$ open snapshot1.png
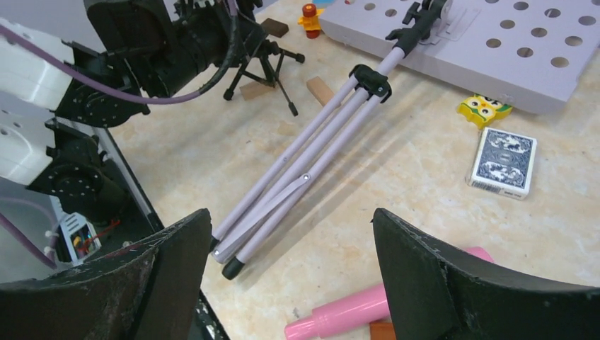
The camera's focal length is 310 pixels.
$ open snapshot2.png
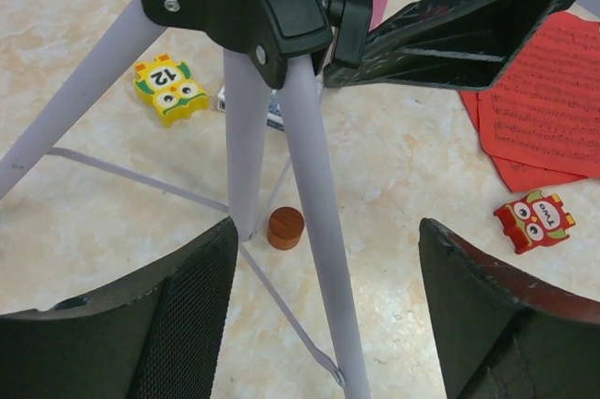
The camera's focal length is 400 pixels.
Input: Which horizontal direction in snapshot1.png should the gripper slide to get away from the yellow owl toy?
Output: left
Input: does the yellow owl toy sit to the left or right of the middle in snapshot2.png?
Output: left
